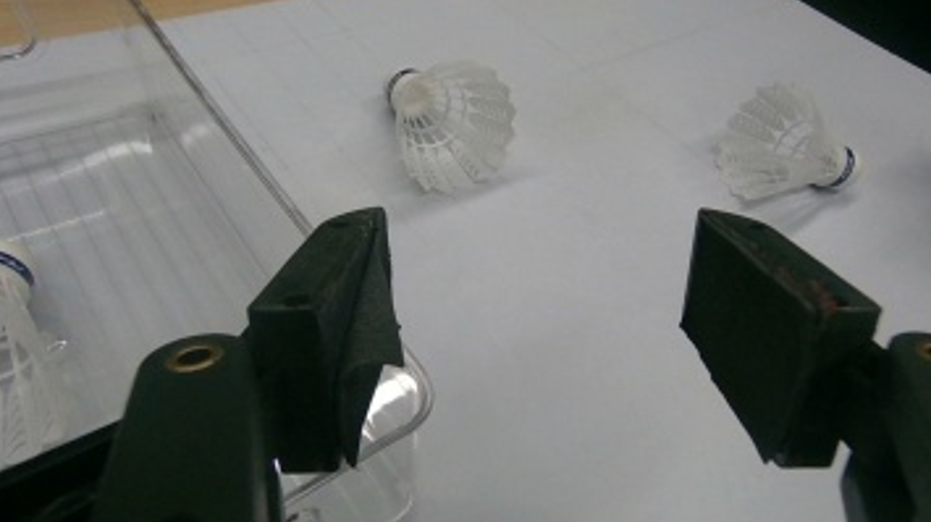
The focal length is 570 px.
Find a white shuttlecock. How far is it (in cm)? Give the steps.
Location: (447, 98)
Endpoints: (440, 63), (472, 185)
Span in the image = sqrt((472 - 440)**2 + (185 - 63)**2) = 126 px
Real span ~ 6.1 cm
Distance from the camera = focal length * real span / span in the image = 570 * 6.1 / 126 = 27.6 cm
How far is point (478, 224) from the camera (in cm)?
27.5
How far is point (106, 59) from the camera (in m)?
0.306
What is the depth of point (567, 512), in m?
0.195
